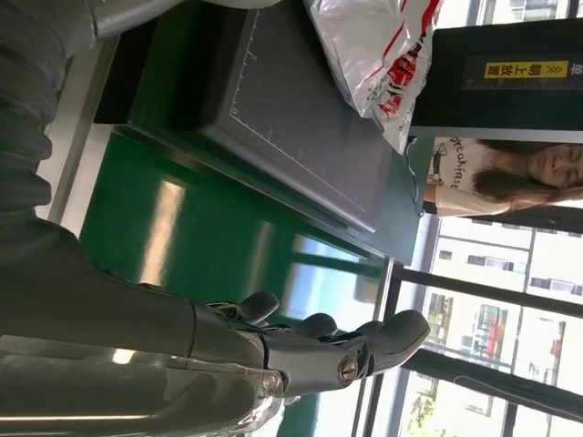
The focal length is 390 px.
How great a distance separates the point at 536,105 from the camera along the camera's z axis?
46.3 cm

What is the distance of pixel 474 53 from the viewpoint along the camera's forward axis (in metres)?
0.52

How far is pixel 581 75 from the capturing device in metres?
0.45

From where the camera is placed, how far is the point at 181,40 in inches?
11.33

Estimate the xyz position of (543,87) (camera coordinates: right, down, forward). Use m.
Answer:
(0.314, -0.163, 0.465)

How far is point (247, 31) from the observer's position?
11.47 inches

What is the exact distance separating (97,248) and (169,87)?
0.14 meters

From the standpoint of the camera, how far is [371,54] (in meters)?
0.39

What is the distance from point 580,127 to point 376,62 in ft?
0.85

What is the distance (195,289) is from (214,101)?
0.721ft

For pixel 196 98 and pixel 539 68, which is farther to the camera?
pixel 539 68

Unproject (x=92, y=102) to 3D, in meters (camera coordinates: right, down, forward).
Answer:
(-0.146, -0.085, 0.299)

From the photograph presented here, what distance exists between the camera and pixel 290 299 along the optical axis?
23.27 inches

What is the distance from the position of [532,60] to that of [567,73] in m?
0.05

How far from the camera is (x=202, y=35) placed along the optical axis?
292 mm

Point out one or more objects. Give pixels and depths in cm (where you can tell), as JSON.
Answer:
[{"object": "package", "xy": [383, 55], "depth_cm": 39.8}, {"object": "green belt", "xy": [173, 237]}]

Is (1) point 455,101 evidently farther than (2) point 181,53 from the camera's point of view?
Yes
